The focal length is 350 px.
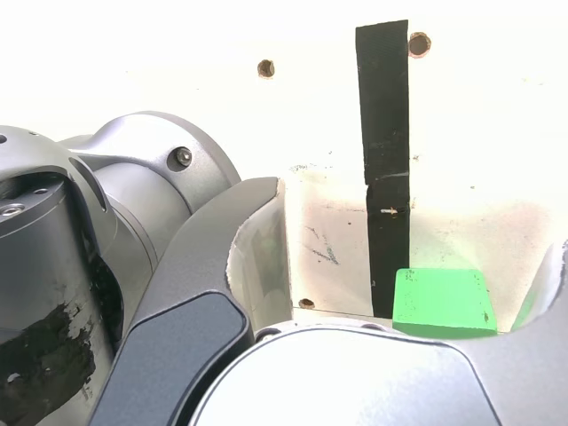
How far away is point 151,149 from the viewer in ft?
0.568

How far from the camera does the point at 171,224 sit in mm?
166

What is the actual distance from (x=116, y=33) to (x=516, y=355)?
7.90 inches

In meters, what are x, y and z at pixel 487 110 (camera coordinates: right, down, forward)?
(0.081, -0.040, 0.135)

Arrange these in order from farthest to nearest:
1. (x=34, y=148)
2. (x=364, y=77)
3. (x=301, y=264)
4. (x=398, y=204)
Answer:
1. (x=301, y=264)
2. (x=398, y=204)
3. (x=364, y=77)
4. (x=34, y=148)

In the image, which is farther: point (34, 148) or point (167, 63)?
point (167, 63)

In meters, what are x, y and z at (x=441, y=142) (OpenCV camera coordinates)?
(0.067, -0.030, 0.145)

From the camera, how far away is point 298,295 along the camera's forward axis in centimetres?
21.0

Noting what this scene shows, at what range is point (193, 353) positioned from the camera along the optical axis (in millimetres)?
62

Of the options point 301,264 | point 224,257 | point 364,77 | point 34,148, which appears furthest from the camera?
point 301,264

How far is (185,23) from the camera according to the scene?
15.8cm

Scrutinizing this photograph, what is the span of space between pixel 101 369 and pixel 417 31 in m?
0.179

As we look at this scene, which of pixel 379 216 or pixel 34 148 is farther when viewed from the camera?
pixel 379 216

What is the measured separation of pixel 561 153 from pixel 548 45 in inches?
1.61

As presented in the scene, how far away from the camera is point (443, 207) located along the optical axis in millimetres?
158

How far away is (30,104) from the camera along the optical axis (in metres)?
0.210

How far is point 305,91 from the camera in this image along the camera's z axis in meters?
0.154

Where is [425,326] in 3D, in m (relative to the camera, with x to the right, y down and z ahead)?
(0.059, 0.047, 0.142)

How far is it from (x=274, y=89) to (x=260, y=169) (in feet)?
0.135

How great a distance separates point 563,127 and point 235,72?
5.32 inches

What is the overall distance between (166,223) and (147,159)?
0.115 feet

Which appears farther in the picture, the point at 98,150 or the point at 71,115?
the point at 71,115

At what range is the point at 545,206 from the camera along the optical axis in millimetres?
143
